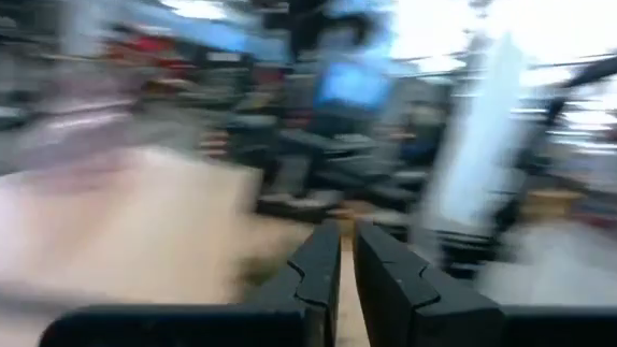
> What distance is the surface at [287, 297] from the camera at, in meters? Answer in JSON.
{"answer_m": 0.06}
> What distance is the surface at [585, 6] from the camera at, in meters? Answer in JSON.
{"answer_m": 2.04}
> What distance is the surface at [180, 56] from the camera at, in meters? Answer in JSON.
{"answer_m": 2.82}
> What distance is the surface at [130, 13] from the camera at, in meters? Answer in JSON.
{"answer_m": 2.79}
> What distance is the surface at [399, 311] from the camera at, in meters? Answer in JSON.
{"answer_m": 0.07}
